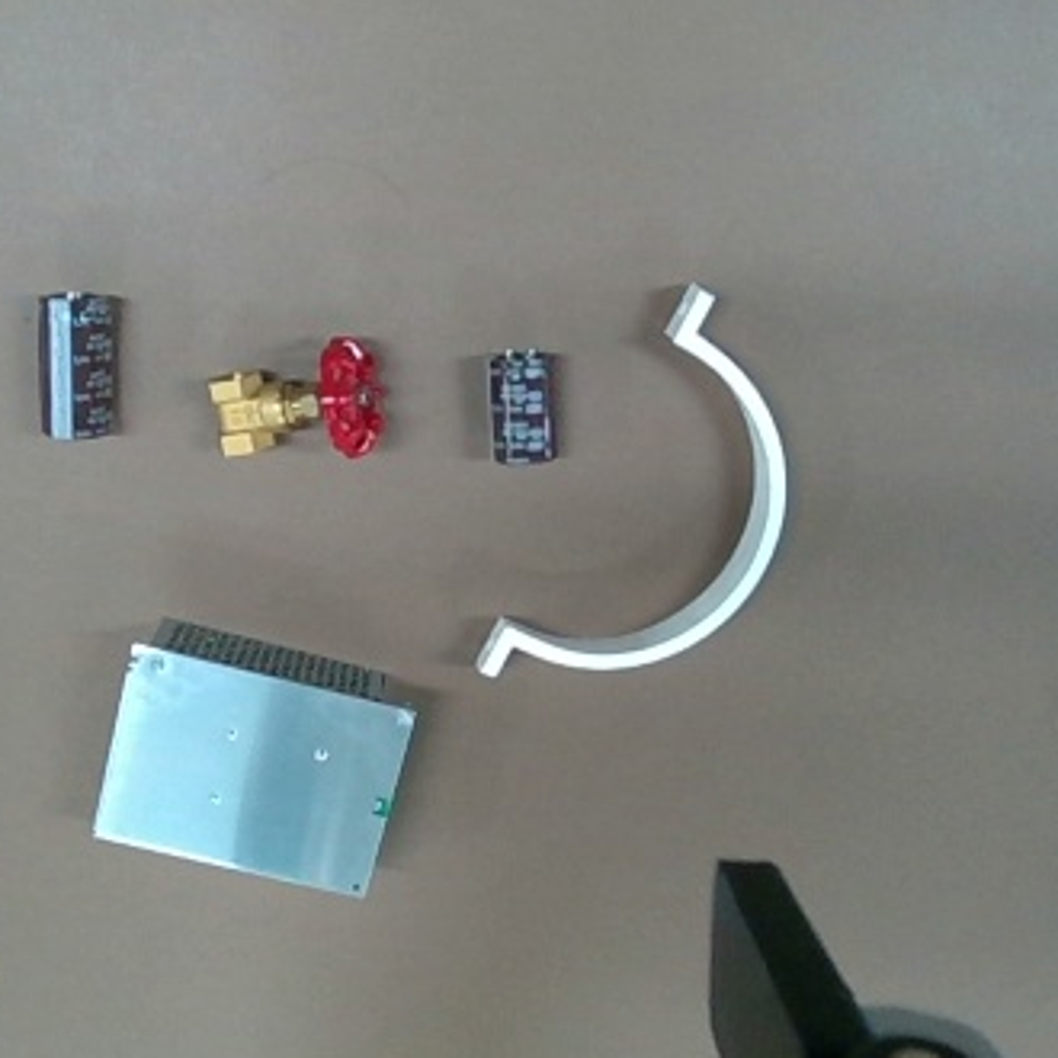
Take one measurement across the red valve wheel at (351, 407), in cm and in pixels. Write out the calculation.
Real size ~ 5.0 cm
Edge pixels: (351, 338), (351, 456)
Apparent size = 456 - 338 = 118 px
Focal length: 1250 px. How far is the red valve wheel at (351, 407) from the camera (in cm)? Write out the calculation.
Depth = focal length * real size / apparent size = 1250 * 5.0 / 118 = 53.0 cm
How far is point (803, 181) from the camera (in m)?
0.548
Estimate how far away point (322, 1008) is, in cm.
63.4
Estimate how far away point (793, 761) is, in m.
0.607
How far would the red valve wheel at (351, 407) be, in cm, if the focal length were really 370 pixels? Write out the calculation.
Depth = focal length * real size / apparent size = 370 * 5.0 / 118 = 15.7 cm
